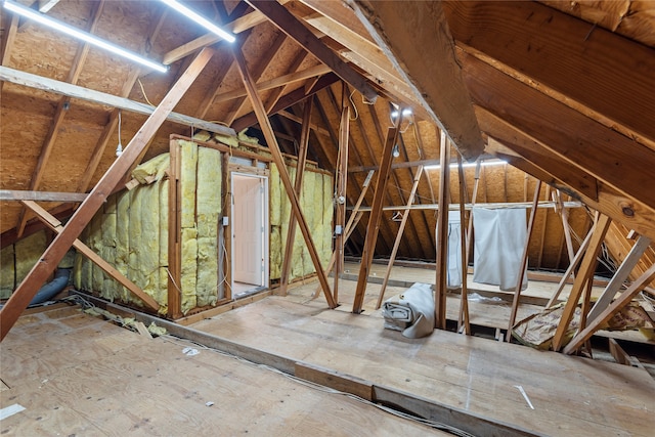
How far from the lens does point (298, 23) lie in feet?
9.54

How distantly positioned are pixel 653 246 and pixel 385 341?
2.58 meters

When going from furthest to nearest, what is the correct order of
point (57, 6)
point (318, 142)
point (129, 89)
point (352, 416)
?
point (318, 142), point (129, 89), point (57, 6), point (352, 416)

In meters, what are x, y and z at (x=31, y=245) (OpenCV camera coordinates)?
(-4.87, 0.44, 4.75)

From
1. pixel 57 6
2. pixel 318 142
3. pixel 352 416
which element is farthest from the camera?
pixel 318 142

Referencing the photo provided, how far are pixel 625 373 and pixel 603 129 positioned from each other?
9.37 feet

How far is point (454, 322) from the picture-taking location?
13.2 ft

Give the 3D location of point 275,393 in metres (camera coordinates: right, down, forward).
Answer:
(-0.43, 1.44, 2.38)

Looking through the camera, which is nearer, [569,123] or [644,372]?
[569,123]

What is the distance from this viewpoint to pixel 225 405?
222 centimetres

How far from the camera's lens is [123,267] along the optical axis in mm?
4219

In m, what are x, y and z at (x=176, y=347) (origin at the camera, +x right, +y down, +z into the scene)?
(-1.67, 1.43, 3.19)

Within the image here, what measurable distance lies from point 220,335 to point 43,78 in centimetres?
308

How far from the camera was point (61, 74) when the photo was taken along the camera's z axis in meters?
2.86

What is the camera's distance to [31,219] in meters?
4.22

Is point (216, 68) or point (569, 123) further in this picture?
point (216, 68)

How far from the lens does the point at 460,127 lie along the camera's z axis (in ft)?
3.67

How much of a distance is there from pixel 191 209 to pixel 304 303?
2.18 m

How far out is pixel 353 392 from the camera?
2363 millimetres

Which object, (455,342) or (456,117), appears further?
(455,342)

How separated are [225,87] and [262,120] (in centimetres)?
95

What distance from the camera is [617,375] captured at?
251 centimetres

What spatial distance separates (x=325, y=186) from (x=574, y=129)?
19.7 ft
